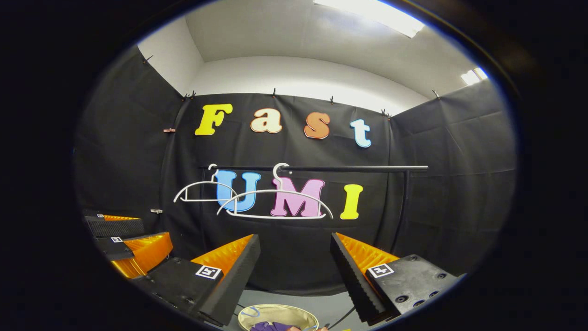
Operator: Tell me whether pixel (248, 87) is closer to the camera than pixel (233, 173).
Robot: Nope.
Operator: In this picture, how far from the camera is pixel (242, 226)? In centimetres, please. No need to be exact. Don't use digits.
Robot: Eighty-eight centimetres.
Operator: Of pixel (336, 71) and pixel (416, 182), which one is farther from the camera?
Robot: Pixel (336, 71).
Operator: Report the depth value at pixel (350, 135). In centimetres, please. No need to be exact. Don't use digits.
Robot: One hundred twelve centimetres.
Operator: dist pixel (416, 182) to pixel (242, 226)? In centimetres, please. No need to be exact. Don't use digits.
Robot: One hundred thirty-two centimetres.
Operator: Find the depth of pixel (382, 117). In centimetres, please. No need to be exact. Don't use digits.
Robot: One hundred twenty-three centimetres.
